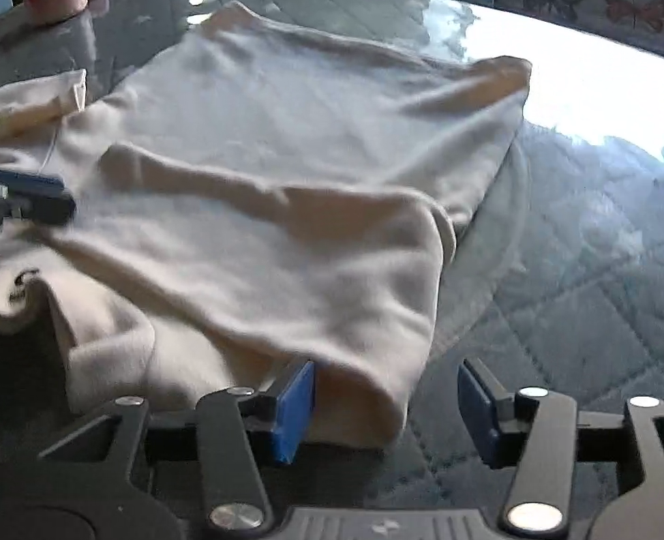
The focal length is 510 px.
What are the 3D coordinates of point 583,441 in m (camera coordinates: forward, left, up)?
(0.081, -0.045, -0.032)

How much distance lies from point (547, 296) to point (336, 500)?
5.06 inches

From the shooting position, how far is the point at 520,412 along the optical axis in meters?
0.094

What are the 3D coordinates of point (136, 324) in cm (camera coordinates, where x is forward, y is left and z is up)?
(19.1, 7.8, -2.2)

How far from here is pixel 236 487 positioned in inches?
2.59

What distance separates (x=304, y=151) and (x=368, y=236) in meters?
0.099

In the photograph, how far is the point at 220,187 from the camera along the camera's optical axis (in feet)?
0.807

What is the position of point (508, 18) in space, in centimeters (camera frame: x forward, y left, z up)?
(45.7, -17.9, 26.1)

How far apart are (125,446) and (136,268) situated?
15.5 cm

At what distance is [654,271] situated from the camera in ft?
0.730

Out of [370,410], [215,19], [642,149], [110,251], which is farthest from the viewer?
[215,19]

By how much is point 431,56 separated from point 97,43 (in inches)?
12.64

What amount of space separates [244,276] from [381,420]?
0.309 ft

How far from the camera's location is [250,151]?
0.957 ft

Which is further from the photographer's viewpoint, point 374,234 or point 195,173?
point 195,173

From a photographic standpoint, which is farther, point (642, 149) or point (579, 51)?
point (579, 51)

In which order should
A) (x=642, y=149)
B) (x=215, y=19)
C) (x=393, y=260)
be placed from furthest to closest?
(x=215, y=19) > (x=642, y=149) > (x=393, y=260)

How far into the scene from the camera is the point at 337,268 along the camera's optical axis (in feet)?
0.683

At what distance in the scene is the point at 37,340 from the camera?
0.661 feet

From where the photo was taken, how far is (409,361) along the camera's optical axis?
16.9 centimetres

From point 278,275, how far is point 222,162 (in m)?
0.099

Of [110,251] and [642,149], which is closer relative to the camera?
[110,251]

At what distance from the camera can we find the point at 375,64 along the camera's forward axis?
0.364 meters
